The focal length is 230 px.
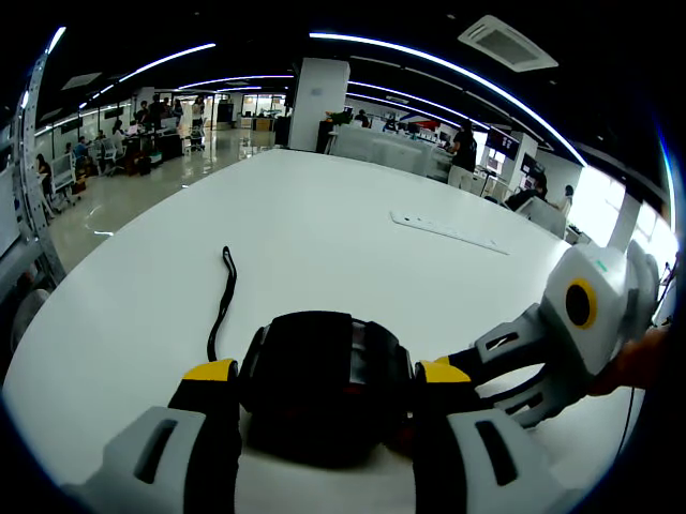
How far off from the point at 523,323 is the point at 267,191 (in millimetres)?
458

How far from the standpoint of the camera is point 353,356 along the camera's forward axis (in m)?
0.080

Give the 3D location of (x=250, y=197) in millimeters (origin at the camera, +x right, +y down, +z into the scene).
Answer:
(-160, -117, 394)

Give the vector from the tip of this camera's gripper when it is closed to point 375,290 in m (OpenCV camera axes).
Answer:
(0.040, -0.025, 0.124)

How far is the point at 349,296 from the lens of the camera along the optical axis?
22.7cm

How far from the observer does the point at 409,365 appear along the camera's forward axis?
0.096m

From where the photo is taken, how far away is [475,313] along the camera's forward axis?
0.760ft

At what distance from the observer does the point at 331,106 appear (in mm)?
4195

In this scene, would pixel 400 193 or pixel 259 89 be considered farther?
pixel 259 89

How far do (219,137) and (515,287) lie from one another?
5.870 m

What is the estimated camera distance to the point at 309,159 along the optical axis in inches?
30.50

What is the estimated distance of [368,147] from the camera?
3.112 ft

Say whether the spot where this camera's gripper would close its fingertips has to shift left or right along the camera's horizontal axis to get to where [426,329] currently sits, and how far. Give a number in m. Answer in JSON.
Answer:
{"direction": "right", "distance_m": 0.086}

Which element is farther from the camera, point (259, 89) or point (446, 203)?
point (259, 89)

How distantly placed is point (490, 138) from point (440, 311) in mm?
3718

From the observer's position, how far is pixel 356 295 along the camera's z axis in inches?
9.04

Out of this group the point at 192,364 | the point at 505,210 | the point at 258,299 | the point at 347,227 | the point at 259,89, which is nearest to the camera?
the point at 192,364

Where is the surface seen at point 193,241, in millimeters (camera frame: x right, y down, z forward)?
(-186, -24, 254)

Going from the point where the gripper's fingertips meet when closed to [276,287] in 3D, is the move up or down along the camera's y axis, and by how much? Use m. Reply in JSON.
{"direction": "up", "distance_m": 0.031}

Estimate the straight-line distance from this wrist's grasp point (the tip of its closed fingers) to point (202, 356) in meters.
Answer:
0.110

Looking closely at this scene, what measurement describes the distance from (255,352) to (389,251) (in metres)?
0.257

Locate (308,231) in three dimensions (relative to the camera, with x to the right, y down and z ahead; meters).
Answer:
(-0.039, -0.039, 0.319)

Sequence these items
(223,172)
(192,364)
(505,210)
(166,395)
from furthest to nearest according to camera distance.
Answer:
1. (505,210)
2. (223,172)
3. (192,364)
4. (166,395)

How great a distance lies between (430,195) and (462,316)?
0.527 meters

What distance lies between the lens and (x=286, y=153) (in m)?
0.828

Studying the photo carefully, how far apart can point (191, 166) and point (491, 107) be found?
653.7cm

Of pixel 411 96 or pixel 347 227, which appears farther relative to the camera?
pixel 411 96
